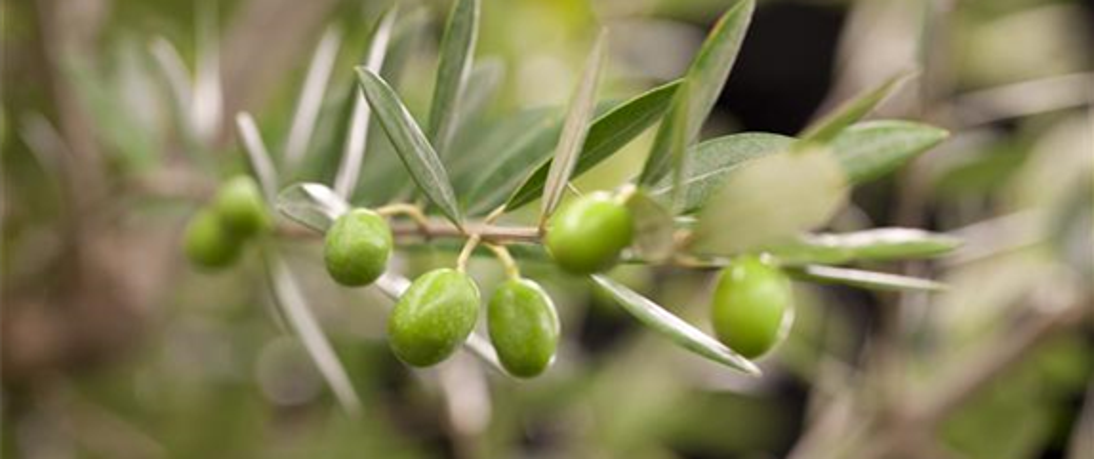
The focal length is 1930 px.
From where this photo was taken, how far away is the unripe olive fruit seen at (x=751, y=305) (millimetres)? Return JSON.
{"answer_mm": 361}

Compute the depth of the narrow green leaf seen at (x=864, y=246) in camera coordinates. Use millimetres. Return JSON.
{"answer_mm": 393}

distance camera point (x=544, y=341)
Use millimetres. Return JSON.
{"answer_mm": 377}

